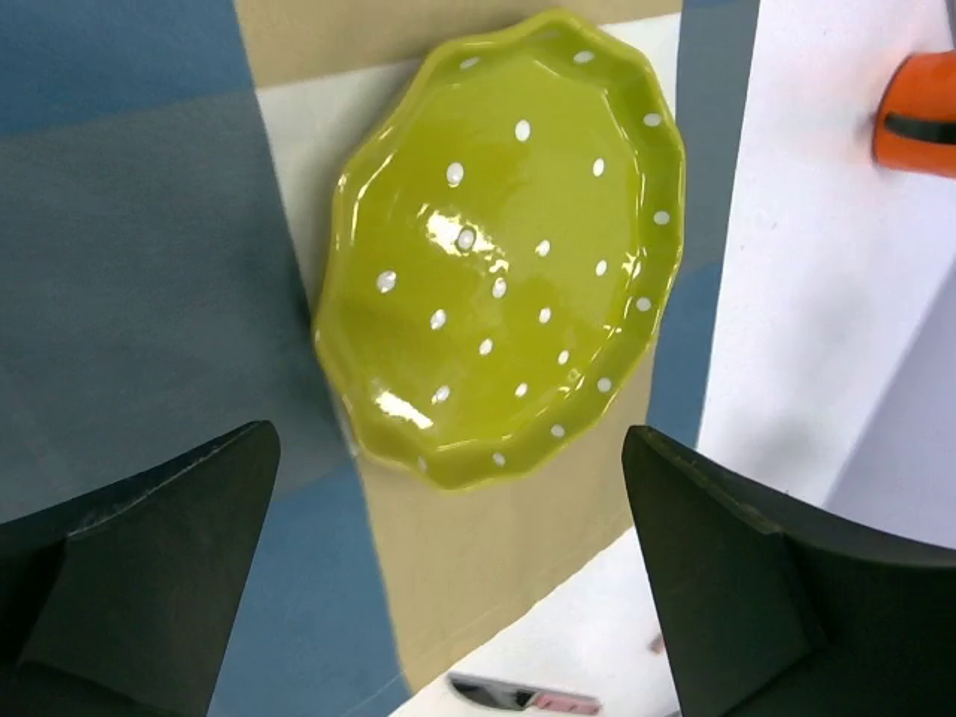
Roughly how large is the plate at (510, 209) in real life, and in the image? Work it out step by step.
Actual size ≈ 18.0 cm
Edges: (395, 462), (608, 36)
Apparent size = √((608 − 395)² + (462 − 36)²) = 476 px
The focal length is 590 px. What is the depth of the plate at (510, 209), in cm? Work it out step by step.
Distance = focal length × actual size ÷ apparent size = 590 × 18.0 ÷ 476 = 22.3 cm
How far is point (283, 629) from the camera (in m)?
0.25
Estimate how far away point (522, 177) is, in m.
0.23
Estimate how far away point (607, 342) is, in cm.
30.5
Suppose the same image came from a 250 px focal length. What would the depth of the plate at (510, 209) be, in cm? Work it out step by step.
Distance = focal length × actual size ÷ apparent size = 250 × 18.0 ÷ 476 = 9.5 cm
